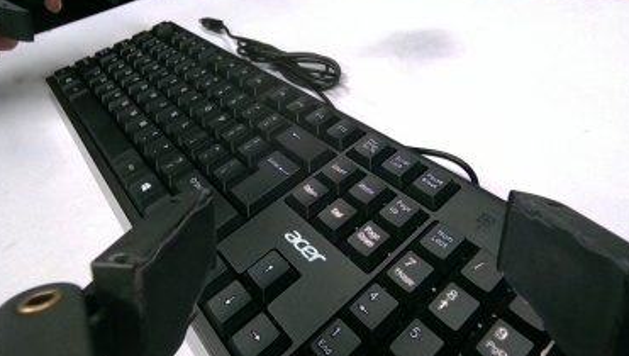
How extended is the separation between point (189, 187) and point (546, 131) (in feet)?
0.655

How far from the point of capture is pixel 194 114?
24.4 cm

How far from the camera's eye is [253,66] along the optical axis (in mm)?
275

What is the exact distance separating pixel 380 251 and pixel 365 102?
5.26 inches

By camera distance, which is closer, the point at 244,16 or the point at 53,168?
the point at 53,168

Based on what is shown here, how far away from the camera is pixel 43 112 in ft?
1.056

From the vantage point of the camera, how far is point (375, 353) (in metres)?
0.125

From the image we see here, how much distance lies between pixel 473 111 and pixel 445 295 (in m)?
0.139

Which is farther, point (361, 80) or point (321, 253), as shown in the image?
point (361, 80)

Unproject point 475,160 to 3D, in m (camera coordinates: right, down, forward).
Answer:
(0.087, -0.010, 0.198)

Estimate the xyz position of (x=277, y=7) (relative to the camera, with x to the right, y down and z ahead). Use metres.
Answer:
(-0.041, -0.189, 0.409)

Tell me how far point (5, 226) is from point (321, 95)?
214 millimetres

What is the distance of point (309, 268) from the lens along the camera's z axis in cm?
15.1

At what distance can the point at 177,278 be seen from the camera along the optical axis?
0.240 feet

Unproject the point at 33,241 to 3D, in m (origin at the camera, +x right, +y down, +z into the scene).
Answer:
(-0.161, 0.036, 0.212)

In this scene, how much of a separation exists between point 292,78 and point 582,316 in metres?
0.255

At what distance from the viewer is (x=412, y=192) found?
16.7cm

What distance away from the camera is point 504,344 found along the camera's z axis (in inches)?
4.56

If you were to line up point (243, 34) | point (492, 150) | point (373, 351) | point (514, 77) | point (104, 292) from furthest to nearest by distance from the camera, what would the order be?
point (243, 34) → point (514, 77) → point (492, 150) → point (373, 351) → point (104, 292)

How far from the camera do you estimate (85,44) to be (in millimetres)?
424

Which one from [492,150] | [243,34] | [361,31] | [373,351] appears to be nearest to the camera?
[373,351]

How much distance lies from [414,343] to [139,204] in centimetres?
14.9

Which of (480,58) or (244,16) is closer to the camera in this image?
(480,58)
